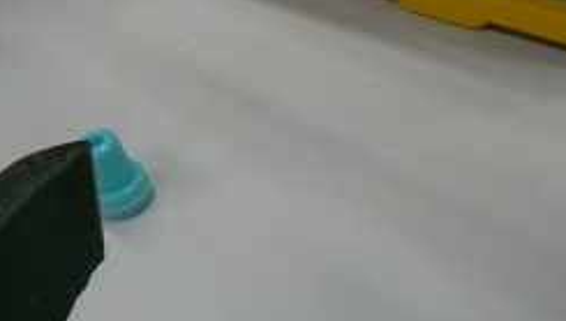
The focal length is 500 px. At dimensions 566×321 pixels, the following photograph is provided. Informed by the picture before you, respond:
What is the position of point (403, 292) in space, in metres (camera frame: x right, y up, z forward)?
(0.042, -0.046, 0.178)

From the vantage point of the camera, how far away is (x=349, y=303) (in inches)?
7.05

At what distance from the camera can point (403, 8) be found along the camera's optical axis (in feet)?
1.007

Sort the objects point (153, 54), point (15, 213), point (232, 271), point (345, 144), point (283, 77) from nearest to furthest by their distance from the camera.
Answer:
point (15, 213), point (232, 271), point (345, 144), point (283, 77), point (153, 54)

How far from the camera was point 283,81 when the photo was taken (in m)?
0.274

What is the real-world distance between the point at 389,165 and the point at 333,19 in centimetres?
13.1

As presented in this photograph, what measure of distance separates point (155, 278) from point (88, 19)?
0.240 metres

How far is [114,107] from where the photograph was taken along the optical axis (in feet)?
0.927

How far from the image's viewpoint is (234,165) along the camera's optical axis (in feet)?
0.772

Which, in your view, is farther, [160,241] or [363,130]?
[363,130]

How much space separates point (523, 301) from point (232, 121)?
0.154 m

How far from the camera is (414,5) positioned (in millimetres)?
298

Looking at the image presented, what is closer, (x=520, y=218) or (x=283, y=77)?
(x=520, y=218)

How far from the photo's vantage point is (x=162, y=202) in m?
0.226

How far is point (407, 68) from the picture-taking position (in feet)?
0.872

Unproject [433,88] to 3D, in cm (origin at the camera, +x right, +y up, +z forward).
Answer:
(7.7, 3.7, 25.2)

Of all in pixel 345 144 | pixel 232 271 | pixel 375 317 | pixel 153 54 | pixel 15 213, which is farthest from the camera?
pixel 153 54

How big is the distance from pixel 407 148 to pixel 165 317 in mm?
123

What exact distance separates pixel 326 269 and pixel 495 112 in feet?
0.373

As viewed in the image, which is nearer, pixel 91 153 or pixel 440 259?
pixel 91 153

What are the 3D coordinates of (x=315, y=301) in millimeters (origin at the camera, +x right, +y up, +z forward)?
(12, -50, 182)

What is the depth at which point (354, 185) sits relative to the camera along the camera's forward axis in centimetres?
21.6

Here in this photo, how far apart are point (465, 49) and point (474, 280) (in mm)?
143
